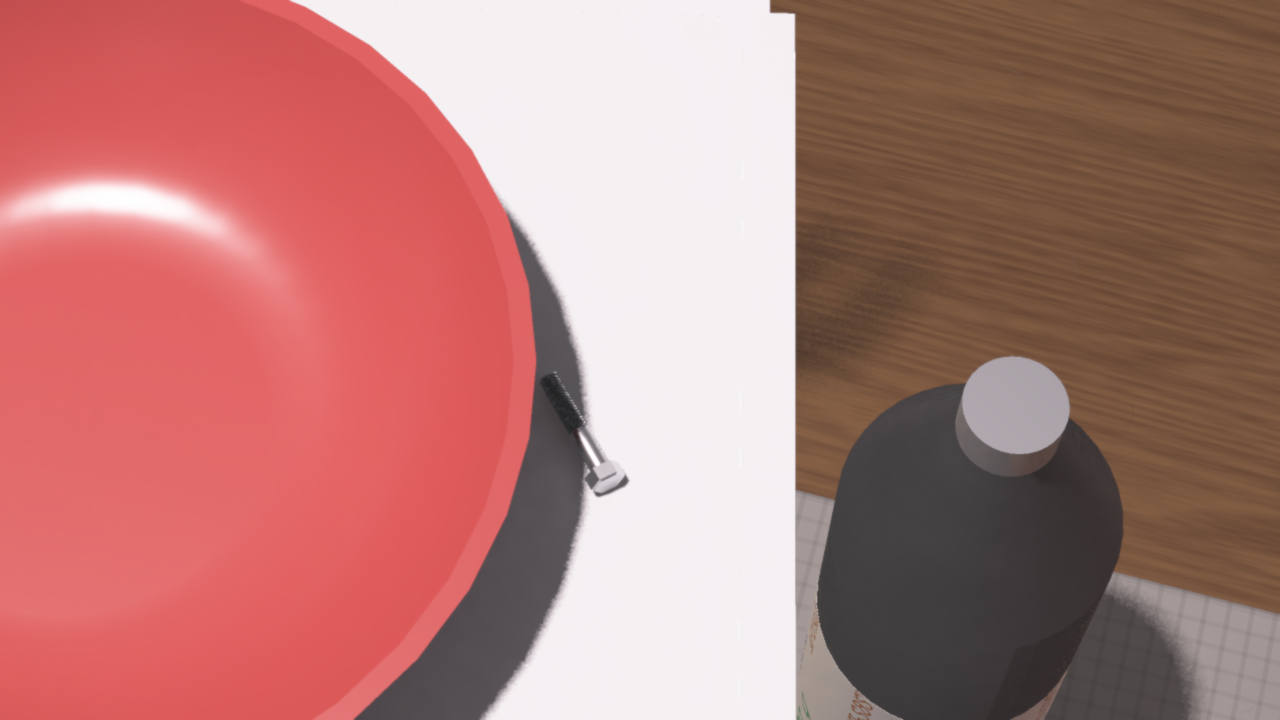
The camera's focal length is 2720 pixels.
Query: If I'm looking through this camera, how far away is the spot at (1121, 566)?
a. 80.5 inches
b. 37.4 inches
c. 173.1 inches
Result: a. 80.5 inches
Query: If I'm looking through this camera, how far away is the bolt at (582, 436)?
a. 4.1 inches
b. 2.2 inches
c. 15.1 inches
d. 7.9 inches
Result: c. 15.1 inches
Query: If I'm looking through this camera, how far away is the spot at (747, 289)?
a. 15.6 inches
b. 9.7 inches
Result: a. 15.6 inches
Query: If I'm looking through this camera, how far away is the bottle at (961, 555)?
a. 15.6 inches
b. 3.9 inches
c. 7.8 inches
d. 31.2 inches
Result: d. 31.2 inches
Query: If I'm looking through this camera, how far away is the spot at (879, 718)?
a. 35.1 inches
b. 22.9 inches
Result: a. 35.1 inches
Query: If I'm looking through this camera, how far away is the spot at (1027, 145)?
a. 61.9 inches
b. 86.7 inches
Result: b. 86.7 inches
Query: Which is nearer to the camera, would you say: the spot at (56, 546) or the spot at (867, 655)?
a. the spot at (867, 655)
b. the spot at (56, 546)
Result: b. the spot at (56, 546)
Query: At what distance from the camera does the spot at (690, 715) appear?
a. 14.5 inches
b. 7.7 inches
Result: a. 14.5 inches
